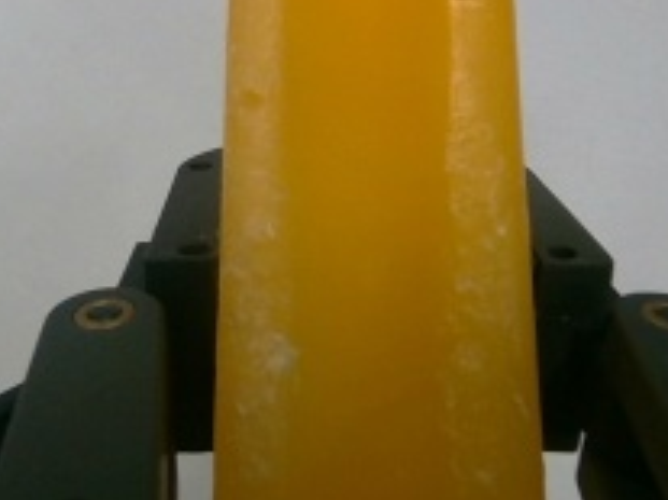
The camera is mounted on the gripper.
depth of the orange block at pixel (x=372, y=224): 0.074 m
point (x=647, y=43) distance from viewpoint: 0.245 m
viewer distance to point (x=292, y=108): 0.075 m
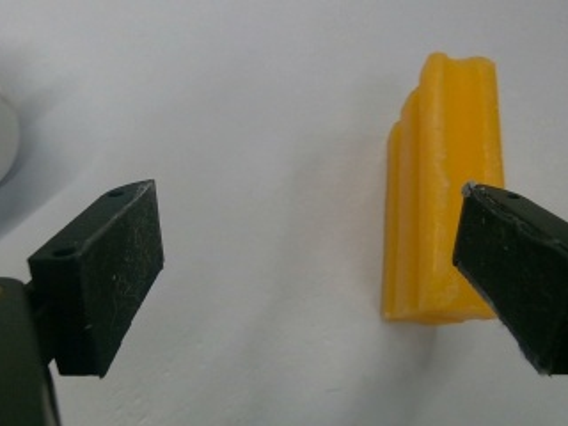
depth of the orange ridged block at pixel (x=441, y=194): 0.145 m
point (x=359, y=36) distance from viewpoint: 0.253 m
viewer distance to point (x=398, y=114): 0.233 m
